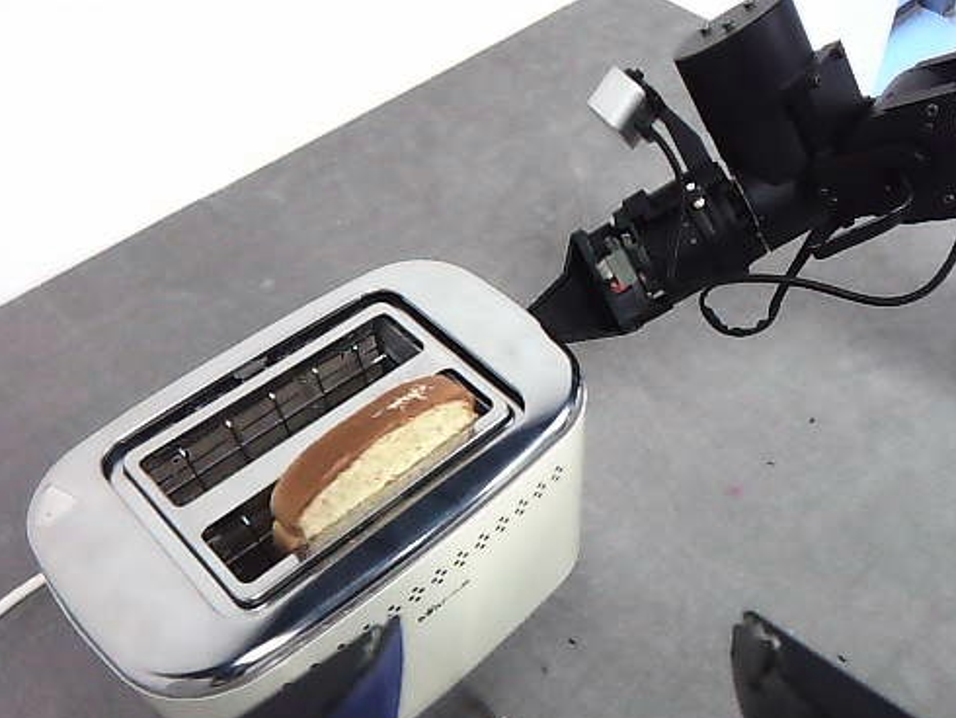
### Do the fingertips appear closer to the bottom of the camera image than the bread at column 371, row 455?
Yes.

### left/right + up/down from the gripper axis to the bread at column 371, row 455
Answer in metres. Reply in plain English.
To center the bread at column 371, row 455 on the tool axis, the gripper moves 0.084 metres to the left and 0.055 metres down.

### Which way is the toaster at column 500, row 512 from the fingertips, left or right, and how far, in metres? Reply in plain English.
Centering the tool tip on the toaster at column 500, row 512 calls for a sideways translation of 0.034 metres to the left.

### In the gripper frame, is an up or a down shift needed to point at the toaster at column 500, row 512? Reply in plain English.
In gripper coordinates, the vertical direction toward the toaster at column 500, row 512 is down.

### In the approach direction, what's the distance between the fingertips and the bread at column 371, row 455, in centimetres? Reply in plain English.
The approach-axis offset between the TCP and the bread at column 371, row 455 is 23.5 centimetres.

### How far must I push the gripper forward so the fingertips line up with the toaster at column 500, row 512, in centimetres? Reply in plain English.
The fingertips would come level with the toaster at column 500, row 512 after a forward move of 27.2 centimetres.

